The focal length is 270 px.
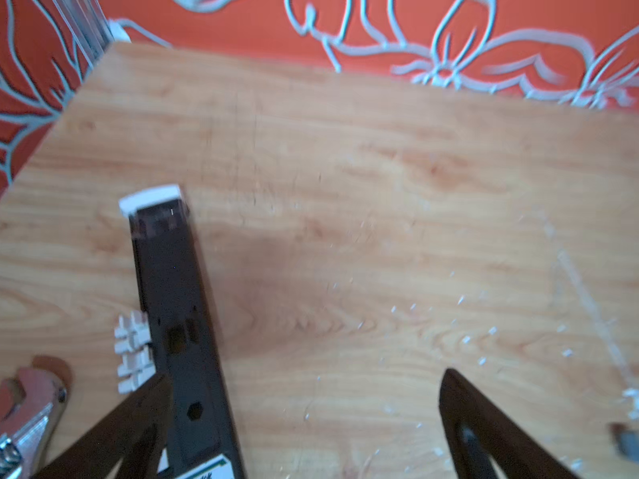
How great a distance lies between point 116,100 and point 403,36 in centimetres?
37.8

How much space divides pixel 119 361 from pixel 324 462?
157 mm

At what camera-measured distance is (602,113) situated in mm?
414

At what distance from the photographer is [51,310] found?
194 millimetres

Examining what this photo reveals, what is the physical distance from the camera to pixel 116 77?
0.318 metres

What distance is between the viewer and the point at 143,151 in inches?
10.62

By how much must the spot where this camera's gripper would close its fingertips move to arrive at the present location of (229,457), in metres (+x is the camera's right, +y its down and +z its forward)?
(-0.050, 0.076, 0.068)

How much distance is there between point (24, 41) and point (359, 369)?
1.571ft

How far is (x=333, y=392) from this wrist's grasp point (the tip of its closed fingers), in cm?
11.8

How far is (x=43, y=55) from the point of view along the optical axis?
30.1cm

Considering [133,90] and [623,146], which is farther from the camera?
[623,146]

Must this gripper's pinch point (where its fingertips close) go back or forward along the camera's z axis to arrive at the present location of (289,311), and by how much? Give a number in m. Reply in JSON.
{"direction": "forward", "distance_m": 0.123}

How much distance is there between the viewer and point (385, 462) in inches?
7.31

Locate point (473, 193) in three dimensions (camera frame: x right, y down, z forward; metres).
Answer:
(0.169, -0.048, 0.305)

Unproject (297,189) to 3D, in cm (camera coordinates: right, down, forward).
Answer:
(-2.3, -4.9, 27.5)

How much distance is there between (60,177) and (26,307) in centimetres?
12.0

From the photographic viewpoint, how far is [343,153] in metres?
0.306

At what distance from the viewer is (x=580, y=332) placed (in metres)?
0.248

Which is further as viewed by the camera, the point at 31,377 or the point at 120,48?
the point at 120,48

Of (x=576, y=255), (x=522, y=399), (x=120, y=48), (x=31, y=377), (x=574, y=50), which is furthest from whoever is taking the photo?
(x=574, y=50)

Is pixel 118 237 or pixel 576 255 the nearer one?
pixel 118 237

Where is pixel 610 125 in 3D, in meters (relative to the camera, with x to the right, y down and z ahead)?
(0.415, -0.154, 0.402)

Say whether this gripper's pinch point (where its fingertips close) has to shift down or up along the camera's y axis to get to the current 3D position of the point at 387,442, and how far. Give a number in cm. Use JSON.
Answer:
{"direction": "down", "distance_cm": 8.2}

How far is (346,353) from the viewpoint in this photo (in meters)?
0.211

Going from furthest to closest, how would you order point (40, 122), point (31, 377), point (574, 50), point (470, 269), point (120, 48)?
point (574, 50) > point (120, 48) > point (40, 122) > point (470, 269) > point (31, 377)

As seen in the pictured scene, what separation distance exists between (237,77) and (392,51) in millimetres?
222

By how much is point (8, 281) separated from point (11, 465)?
0.404ft
